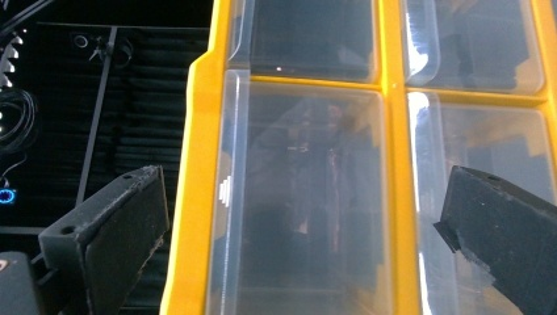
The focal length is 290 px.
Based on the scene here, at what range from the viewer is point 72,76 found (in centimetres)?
195.7

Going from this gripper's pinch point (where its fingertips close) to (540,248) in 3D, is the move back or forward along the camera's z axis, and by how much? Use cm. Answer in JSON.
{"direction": "back", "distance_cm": 5.1}

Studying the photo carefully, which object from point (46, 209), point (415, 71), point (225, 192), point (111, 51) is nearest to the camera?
point (225, 192)

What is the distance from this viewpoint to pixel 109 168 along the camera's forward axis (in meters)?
1.886

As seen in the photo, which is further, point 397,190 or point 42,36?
point 42,36

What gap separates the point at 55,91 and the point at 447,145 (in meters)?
2.441

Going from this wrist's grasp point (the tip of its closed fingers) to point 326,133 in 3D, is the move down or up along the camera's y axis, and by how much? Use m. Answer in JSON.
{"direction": "up", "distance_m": 0.021}

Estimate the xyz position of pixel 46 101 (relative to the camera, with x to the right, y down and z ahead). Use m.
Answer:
(-1.570, -0.380, 1.912)

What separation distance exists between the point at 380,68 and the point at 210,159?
4.08 inches

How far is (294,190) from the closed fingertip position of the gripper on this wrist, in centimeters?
3.4

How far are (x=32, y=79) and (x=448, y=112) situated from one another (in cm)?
256.8

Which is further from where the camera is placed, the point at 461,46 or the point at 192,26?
the point at 192,26

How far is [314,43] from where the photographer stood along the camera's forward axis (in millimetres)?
156

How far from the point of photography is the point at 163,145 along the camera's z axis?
1.943 metres

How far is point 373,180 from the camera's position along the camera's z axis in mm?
145

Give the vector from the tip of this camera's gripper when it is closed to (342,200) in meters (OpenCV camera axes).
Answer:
(0.023, 0.014, 0.032)

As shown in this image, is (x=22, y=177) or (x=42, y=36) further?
(x=42, y=36)

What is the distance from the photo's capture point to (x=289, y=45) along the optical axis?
0.504 ft

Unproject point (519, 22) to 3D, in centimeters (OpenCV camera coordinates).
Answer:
(14.7, -8.2, 17.3)

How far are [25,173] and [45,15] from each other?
110.3cm

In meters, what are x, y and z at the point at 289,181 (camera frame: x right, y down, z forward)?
(0.006, 0.012, 0.146)

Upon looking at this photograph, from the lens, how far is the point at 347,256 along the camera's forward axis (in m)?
0.140

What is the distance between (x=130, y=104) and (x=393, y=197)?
2161mm

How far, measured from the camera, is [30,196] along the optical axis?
180.6 centimetres

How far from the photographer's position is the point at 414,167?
0.142m

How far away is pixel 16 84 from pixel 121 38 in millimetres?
757

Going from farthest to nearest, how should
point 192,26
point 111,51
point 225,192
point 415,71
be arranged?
point 111,51 → point 192,26 → point 415,71 → point 225,192
